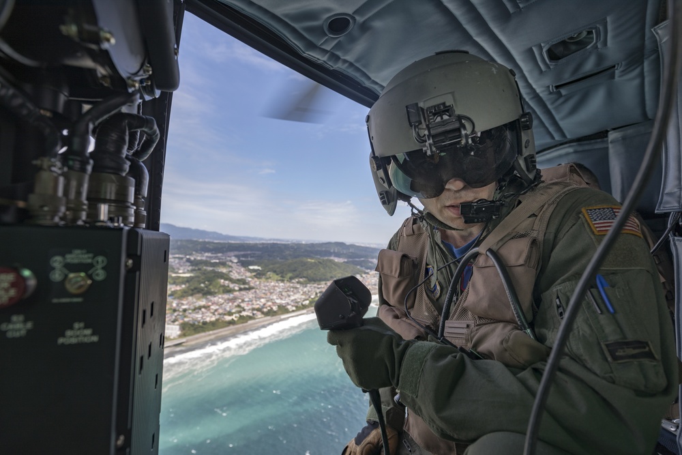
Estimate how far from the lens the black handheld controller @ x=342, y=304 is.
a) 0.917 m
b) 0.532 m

b) 0.532 m

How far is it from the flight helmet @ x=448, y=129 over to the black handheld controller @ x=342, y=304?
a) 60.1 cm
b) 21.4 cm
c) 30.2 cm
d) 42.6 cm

c) 30.2 cm

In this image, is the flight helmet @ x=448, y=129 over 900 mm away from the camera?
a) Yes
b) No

b) No

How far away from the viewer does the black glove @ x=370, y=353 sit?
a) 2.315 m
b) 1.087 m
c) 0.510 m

c) 0.510 m

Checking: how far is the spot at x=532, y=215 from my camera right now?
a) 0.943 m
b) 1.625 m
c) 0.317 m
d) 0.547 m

d) 0.547 m

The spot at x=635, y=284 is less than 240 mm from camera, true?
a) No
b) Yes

a) No

